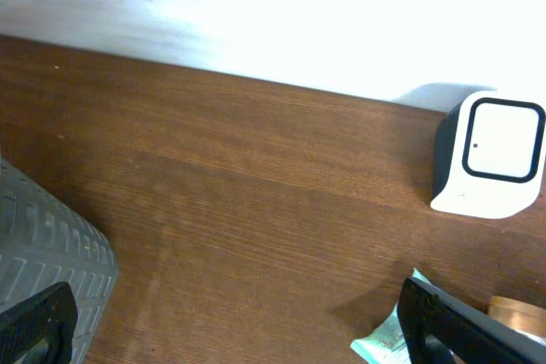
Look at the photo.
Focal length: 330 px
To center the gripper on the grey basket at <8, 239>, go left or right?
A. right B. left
B. left

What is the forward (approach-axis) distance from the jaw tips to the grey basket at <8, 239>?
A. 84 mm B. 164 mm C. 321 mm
A. 84 mm

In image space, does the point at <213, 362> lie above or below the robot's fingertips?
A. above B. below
B. below

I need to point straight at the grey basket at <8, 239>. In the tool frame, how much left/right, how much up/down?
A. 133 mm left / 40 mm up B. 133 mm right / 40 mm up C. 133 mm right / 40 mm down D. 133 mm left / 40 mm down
D. 133 mm left / 40 mm down

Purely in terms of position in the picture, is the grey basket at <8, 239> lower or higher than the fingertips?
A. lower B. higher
B. higher

